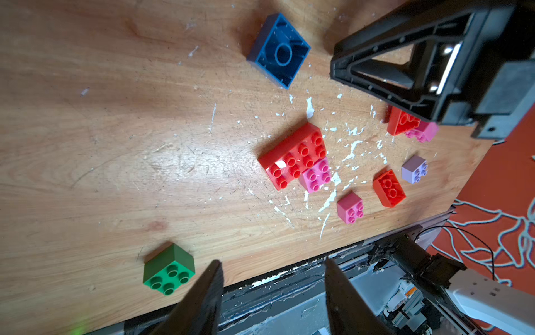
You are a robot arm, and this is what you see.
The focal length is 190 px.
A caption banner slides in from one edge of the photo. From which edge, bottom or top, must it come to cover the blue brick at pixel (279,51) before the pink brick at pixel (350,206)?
top
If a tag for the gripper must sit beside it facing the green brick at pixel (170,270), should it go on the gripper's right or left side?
left
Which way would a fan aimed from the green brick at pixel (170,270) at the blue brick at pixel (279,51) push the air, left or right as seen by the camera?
right
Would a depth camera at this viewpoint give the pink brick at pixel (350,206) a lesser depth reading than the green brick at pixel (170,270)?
no
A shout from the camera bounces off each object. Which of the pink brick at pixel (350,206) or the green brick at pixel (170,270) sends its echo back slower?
the pink brick
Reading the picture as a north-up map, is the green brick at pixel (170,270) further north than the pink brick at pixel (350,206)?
no
